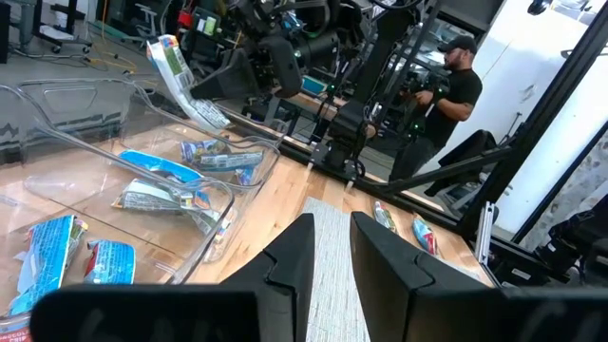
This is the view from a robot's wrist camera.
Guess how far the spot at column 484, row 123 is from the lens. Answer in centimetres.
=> roughly 330.6 cm
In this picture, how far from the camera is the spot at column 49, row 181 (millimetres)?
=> roughly 343 mm
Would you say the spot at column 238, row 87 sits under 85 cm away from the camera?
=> yes
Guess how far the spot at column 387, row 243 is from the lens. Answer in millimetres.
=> roughly 79 mm
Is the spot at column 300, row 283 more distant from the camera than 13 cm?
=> no
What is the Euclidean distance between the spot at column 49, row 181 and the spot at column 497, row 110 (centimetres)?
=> roughly 378.6 cm
